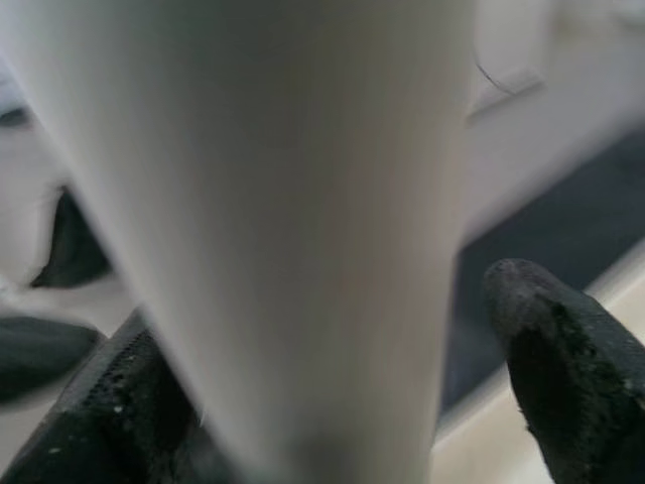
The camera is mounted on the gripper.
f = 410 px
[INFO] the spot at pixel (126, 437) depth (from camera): 6.1 centimeters
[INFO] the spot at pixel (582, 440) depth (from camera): 6.3 centimeters
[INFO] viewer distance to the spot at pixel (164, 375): 6.4 centimeters
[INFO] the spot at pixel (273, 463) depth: 6.3 centimeters
